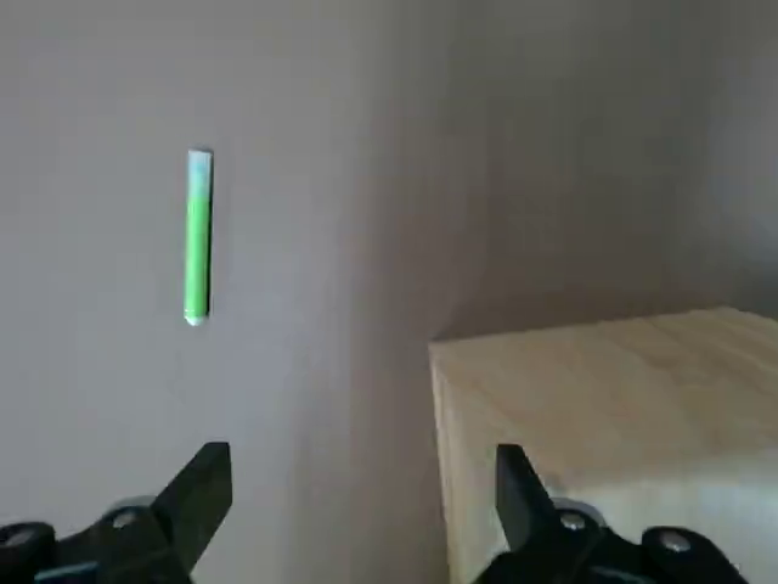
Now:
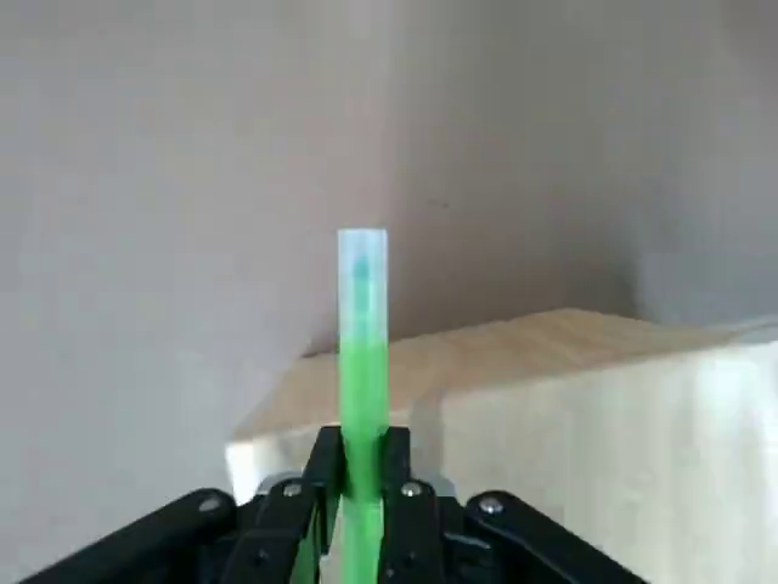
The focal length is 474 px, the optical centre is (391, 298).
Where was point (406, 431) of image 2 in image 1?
on the gripper
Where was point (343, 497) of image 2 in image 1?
moved
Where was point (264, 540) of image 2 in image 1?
on the gripper
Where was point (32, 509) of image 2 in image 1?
[136, 485]
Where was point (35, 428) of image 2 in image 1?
[140, 404]
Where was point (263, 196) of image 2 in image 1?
[415, 160]
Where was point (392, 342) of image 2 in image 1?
[540, 337]
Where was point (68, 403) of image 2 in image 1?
[176, 379]
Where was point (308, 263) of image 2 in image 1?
[459, 243]
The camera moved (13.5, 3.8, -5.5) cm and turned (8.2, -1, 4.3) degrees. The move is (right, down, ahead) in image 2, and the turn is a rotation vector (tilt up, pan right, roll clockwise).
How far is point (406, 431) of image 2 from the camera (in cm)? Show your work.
In image 1: it moves with the camera, so can't triangulate
Depth by eye: about 14.5 cm
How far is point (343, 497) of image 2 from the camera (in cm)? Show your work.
In image 1: it moved, so can't triangulate
Depth by eye: about 14.8 cm
